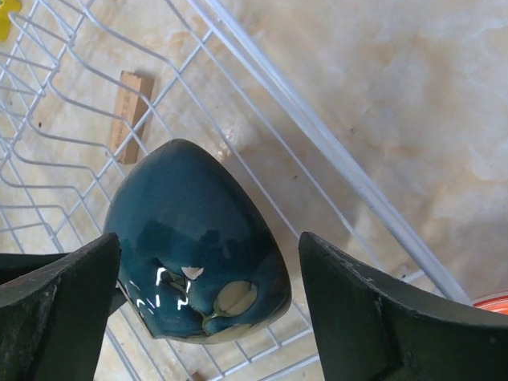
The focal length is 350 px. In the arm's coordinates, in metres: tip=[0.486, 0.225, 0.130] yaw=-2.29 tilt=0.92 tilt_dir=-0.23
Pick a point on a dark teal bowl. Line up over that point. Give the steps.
Dark teal bowl: pixel (205, 285)
Going straight down, the gripper lands at: (211, 237)
Error right in the image ≈ -0.001 m
Error up in the image ≈ -0.020 m
Image right, in the arm's axes = (cos(yaw), sin(yaw)) = (cos(-2.29), sin(-2.29)) = (-0.659, -0.752)
Image up, in the arm's axes = (-sin(yaw), cos(yaw)) = (0.752, -0.659)
Move = error right × image right + error up × image up = -0.001 × (-0.659, -0.752) + (-0.020) × (0.752, -0.659) = (-0.014, 0.014) m
New position = tip + move = (0.486, 0.225) + (-0.014, 0.014) = (0.472, 0.239) m
Length of the move = √((-0.014)² + 0.014²) = 0.01980 m
Lined up to begin with (within 0.02 m)? 0.01980 < 0.02, so yes
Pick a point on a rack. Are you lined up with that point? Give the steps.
Rack: pixel (30, 170)
Going straight down, the gripper lands at: (211, 237)
Error right in the image ≈ -0.315 m
Error up in the image ≈ 0.019 m
Image right, in the arm's axes = (cos(yaw), sin(yaw)) = (cos(-2.29), sin(-2.29)) = (-0.659, -0.752)
Image up, in the arm's axes = (-sin(yaw), cos(yaw)) = (0.752, -0.659)
Move = error right × image right + error up × image up = -0.315 × (-0.659, -0.752) + 0.019 × (0.752, -0.659) = (0.222, 0.224) m
New position = tip + move = (0.486, 0.225) + (0.222, 0.224) = (0.708, 0.449) m
Length of the move = √(0.222² + 0.224²) = 0.315 m
Lined up (within 0.02 m)? 0.315 ≥ 0.02, so no
